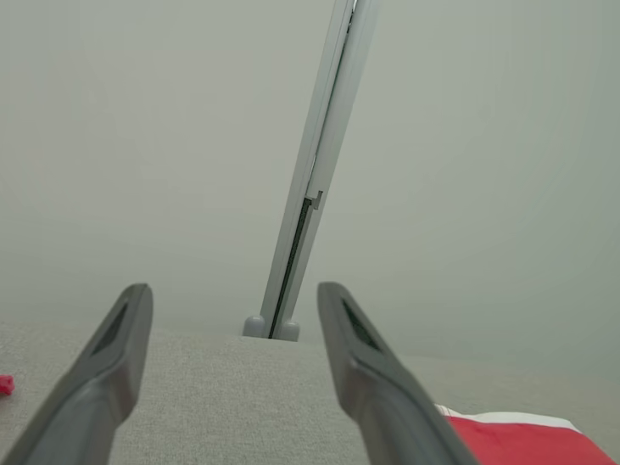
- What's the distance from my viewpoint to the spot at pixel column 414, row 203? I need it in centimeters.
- Depth: 82 cm.
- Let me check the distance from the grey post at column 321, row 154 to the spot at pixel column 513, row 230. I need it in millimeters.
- Around 427 mm.
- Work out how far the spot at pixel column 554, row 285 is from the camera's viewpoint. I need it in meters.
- 0.96 m, roughly.
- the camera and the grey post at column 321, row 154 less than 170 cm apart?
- yes
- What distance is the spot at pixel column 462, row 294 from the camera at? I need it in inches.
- Somewhere near 36 in.
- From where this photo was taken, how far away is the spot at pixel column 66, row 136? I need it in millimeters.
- The depth is 623 mm.
